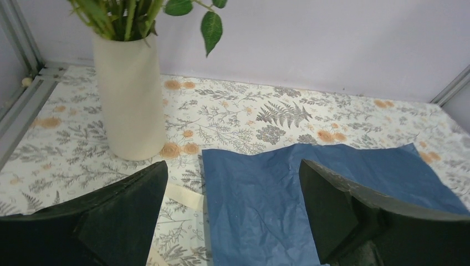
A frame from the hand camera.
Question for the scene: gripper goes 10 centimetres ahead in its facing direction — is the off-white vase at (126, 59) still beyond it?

yes

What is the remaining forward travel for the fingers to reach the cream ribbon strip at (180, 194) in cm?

I'd say 9.3 centimetres.

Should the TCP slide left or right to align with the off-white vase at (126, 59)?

Should be left.

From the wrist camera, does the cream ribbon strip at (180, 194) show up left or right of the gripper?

Looks like left.

